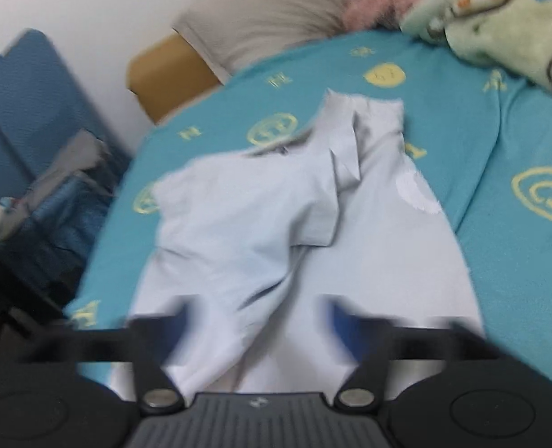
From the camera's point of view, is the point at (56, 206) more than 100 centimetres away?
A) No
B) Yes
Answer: A) No
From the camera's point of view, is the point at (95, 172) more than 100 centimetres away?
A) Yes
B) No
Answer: B) No
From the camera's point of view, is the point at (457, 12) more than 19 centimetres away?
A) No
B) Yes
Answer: B) Yes
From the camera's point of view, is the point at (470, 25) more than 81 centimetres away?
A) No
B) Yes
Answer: A) No
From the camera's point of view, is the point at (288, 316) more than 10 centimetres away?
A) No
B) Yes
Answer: B) Yes
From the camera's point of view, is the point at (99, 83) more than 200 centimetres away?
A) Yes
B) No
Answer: B) No
